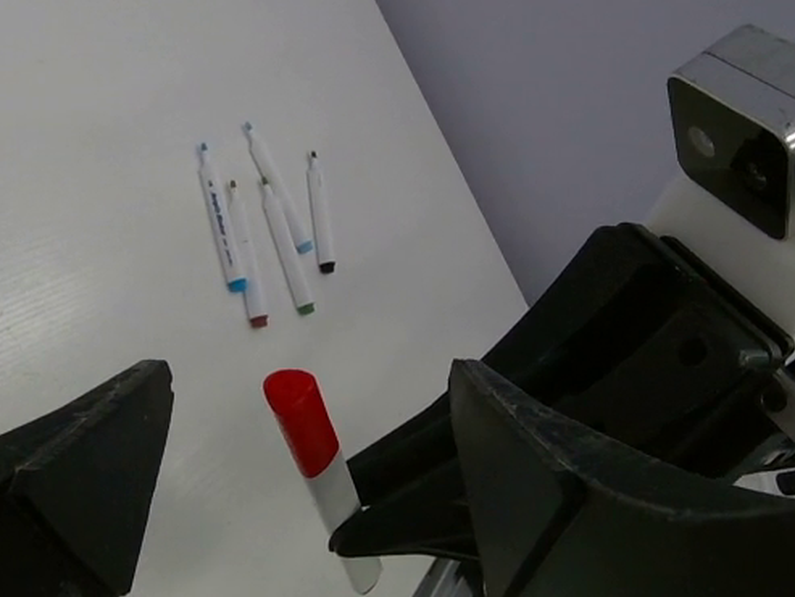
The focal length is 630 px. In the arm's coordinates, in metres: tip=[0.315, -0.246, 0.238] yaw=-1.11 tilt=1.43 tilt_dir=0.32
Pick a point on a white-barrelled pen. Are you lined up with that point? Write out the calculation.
White-barrelled pen: at (316, 184)
Going straight down, the gripper lands at: (302, 370)
Offset right in the picture: about 0.198 m
Offset up in the picture: about 0.281 m
Picture right, in the arm's axes = (cos(yaw), sin(yaw)) = (cos(-1.11), sin(-1.11)) = (0.445, -0.896)
Picture up, in the arm's axes = (-sin(yaw), cos(yaw)) = (0.896, 0.445)
Move = offset right * picture right + offset up * picture up = 0.198 * (0.445, -0.896) + 0.281 * (0.896, 0.445) = (0.340, -0.052) m
New position = tip + move = (0.315, -0.246) + (0.340, -0.052) = (0.655, -0.298) m
Distance to move = sqrt(0.340^2 + (-0.052)^2) = 0.344 m
Lined up (within 0.02 m)? 0.344 >= 0.02, so no
